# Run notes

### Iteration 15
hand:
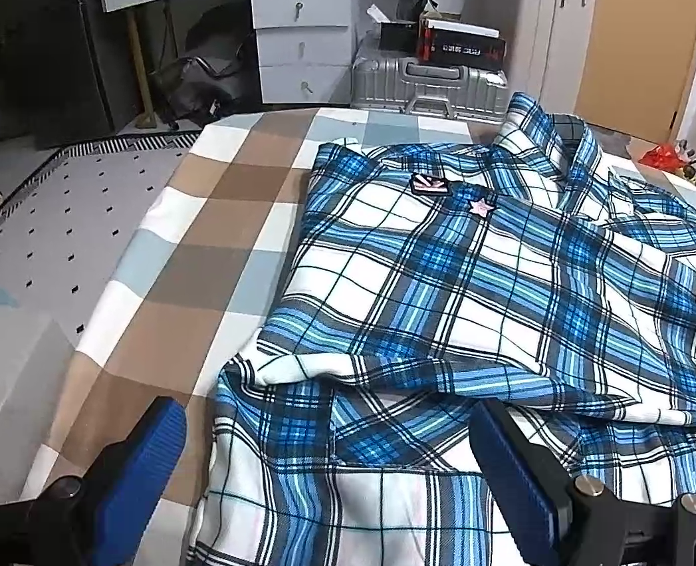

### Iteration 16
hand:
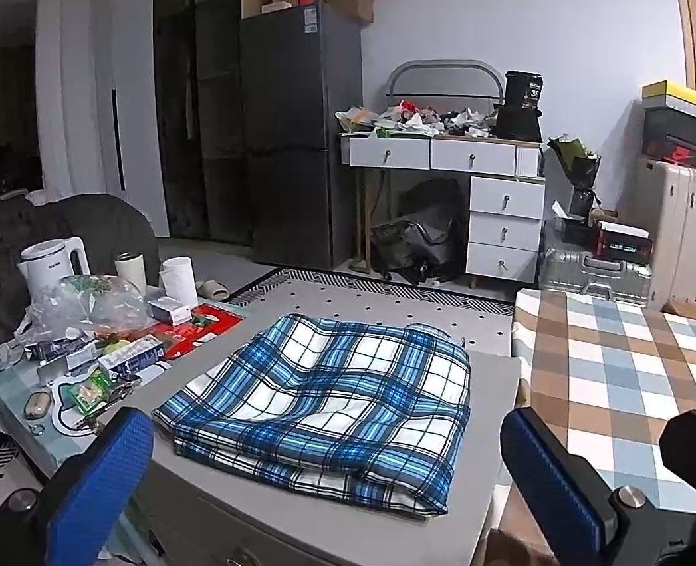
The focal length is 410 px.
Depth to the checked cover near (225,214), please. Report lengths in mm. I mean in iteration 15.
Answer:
347 mm from the camera.
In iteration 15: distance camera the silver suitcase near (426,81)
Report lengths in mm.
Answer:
1061 mm, roughly.
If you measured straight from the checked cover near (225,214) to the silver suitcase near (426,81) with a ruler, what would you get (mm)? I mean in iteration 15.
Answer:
~944 mm
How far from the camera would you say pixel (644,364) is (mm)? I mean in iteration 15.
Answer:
It's 237 mm away.
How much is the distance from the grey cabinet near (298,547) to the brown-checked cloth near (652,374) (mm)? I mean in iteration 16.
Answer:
Looks like 560 mm.
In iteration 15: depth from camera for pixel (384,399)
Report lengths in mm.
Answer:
Its depth is about 214 mm.
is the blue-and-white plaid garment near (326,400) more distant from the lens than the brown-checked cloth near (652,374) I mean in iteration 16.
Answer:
No
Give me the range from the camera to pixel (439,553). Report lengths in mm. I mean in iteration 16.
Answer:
I'd estimate 262 mm.
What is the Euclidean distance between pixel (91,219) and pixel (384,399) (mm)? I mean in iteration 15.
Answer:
Roughly 1157 mm in a straight line.
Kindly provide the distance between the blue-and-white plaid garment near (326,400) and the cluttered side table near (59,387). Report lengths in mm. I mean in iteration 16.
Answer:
The distance is about 539 mm.
